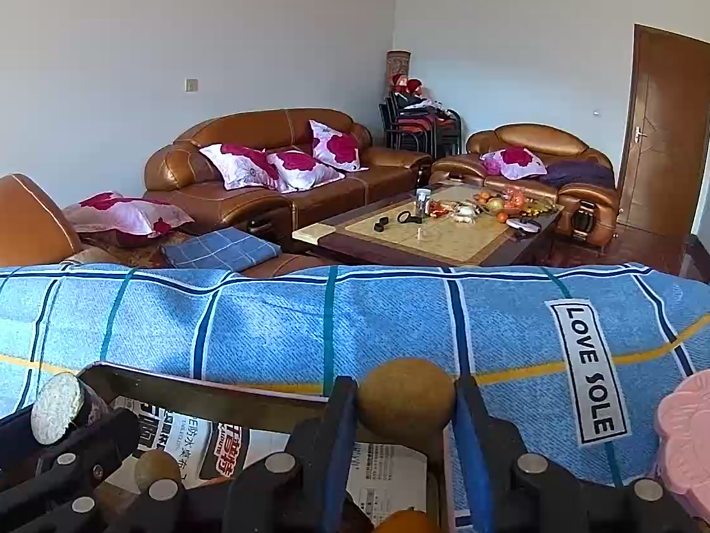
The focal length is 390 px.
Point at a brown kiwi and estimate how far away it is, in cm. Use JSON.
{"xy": [407, 399], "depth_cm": 10.6}
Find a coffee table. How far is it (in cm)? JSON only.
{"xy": [448, 226], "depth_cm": 156.7}
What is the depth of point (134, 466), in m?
0.160
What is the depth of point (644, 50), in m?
2.795
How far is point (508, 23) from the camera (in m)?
3.285
